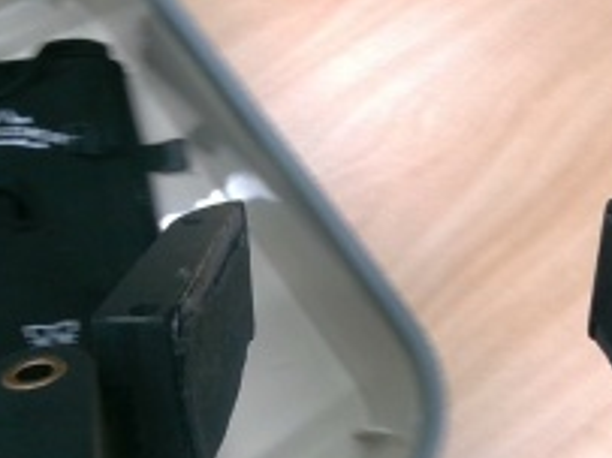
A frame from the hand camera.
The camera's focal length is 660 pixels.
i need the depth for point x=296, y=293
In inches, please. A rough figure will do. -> 10 inches
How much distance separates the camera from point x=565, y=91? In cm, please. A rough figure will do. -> 30 centimeters
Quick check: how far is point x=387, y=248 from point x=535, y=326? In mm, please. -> 69 millimeters
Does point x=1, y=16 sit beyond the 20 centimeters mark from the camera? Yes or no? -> yes
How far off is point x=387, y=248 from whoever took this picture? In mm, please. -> 272 millimeters
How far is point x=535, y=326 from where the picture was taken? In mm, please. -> 260 millimeters
